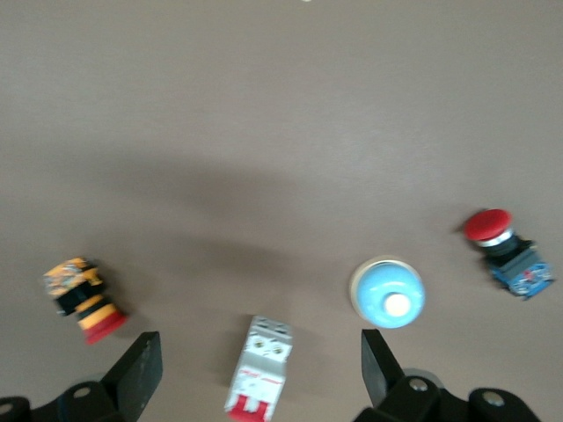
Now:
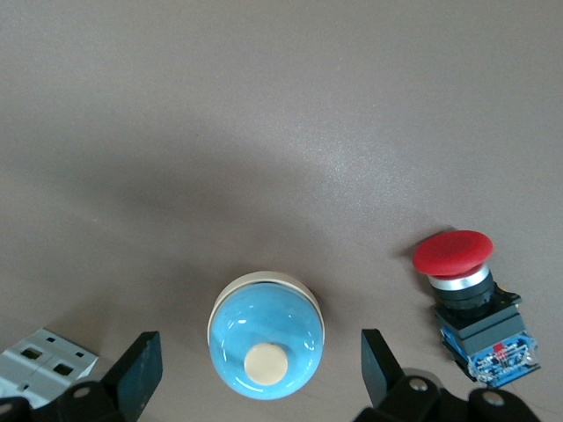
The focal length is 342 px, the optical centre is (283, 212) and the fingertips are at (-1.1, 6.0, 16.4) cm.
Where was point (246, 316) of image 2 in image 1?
[375, 284]
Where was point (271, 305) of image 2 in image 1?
[388, 274]
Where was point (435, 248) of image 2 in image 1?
[477, 223]
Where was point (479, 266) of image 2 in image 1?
[505, 229]
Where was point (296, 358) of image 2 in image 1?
[412, 298]
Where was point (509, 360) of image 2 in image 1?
[535, 279]
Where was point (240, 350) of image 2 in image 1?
[379, 301]
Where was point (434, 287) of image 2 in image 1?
[480, 246]
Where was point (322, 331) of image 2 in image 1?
[421, 281]
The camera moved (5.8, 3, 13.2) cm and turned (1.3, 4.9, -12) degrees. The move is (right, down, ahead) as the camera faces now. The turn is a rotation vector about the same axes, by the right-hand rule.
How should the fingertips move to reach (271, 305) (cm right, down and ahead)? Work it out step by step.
In image 1: (388, 274)
Lens distortion: small
Corrected for the turn = (388, 274) rotated by (-1.3, -4.9, 12) degrees = (342, 298)
Parallax in x = 342 − 271 = 71 px
Pixels from centre = 342 − 283 = 59 px
Depth = (focal length × move right − pixels from centre × move ahead) / parallax = (342 × 5.8 − 59 × 13.2) / 71 = (1983.6 − 778.8) / 71 = 1204.8 / 71 = 17.0 cm
Right of the camera = (x − centre x) × depth / focal length = (271 − 283) × 17.0 / 342 = -0.6 cm
Down from the camera = (y − centre y) × depth / focal length = (305 − 212) × 17.0 / 342 = 4.6 cm
From the fingertips = (right, down, depth) − fingertips = (-0.6, 4.6, 17.0) − (-1.1, 6.0, 16.4) = (0.5, -1.4, 0.6) cm
Would the fingertips close on that exact spot? maybe
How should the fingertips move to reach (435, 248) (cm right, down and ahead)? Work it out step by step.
In image 1: (477, 223)
Lens distortion: small
Corrected for the turn = (477, 223) rotated by (-1.3, -4.9, 12) degrees = (434, 266)
Parallax in y = 266 − 248 = 18 px
Pixels from centre = 266 − 212 = 54 px
Depth = (focal length × move down − pixels from centre × move ahead) / parallax = (342 × 3 − 54 × 13.2) / 18 = (1026 − 712.8) / 18 = 313.2 / 18 = 17.4 cm
Right of the camera = (x − centre x) × depth / focal length = (435 − 283) × 17.4 / 342 = 7.7 cm
Down from the camera = (y − centre y) × depth / focal length = (248 − 212) × 17.4 / 342 = 1.8 cm
From the fingertips = (right, down, depth) − fingertips = (7.7, 1.8, 17.4) − (-1.1, 6.0, 16.4) = (8.8, -4.2, 1.0) cm
Would the fingertips close on that exact spot? no
